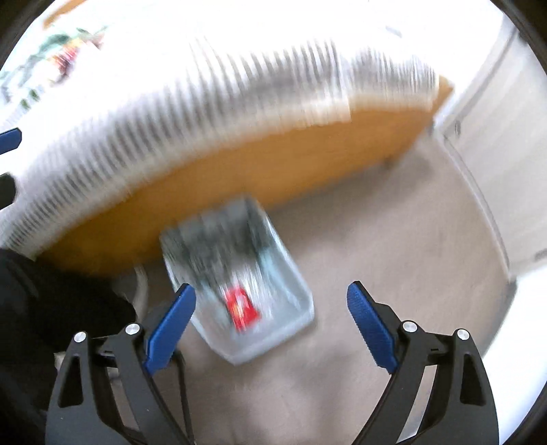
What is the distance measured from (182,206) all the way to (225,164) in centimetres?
11.6

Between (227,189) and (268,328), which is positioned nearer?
(227,189)

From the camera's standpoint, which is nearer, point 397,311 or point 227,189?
point 227,189

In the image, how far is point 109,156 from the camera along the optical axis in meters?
0.167

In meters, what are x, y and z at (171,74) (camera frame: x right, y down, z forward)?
(-0.105, -0.160, 0.158)

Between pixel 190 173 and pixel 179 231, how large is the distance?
0.162 m

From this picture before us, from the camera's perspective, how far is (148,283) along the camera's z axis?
49.8 centimetres

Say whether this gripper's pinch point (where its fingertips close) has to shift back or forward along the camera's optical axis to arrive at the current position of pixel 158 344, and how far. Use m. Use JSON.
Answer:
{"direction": "back", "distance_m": 0.065}

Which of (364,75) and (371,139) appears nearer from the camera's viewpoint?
(364,75)

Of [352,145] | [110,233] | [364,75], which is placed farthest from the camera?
[352,145]

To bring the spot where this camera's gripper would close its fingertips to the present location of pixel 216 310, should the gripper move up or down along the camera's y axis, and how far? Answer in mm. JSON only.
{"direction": "down", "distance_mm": 151}

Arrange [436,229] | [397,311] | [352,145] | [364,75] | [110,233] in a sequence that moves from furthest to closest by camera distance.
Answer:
[436,229] > [397,311] > [352,145] > [110,233] > [364,75]

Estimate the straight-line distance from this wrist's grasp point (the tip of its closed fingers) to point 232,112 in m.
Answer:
0.179

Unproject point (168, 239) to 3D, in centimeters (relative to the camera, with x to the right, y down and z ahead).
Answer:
(-20.4, 2.4, 38.0)

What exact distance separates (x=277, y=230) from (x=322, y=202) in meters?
0.165

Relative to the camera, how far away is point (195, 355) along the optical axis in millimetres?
464

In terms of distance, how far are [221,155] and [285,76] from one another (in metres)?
0.134

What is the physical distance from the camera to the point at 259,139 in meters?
0.270

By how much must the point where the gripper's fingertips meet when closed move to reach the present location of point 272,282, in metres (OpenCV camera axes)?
(0.002, 0.093, 0.350)

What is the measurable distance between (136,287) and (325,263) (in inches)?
20.87

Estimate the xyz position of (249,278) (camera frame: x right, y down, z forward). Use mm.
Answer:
(-53, 122, 487)

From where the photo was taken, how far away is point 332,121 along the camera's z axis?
285 millimetres

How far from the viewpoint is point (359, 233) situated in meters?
0.592

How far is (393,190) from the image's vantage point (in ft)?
2.146

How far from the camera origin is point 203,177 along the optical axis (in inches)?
11.64

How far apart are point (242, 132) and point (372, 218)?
0.532m

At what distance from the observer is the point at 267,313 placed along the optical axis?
45.8 cm
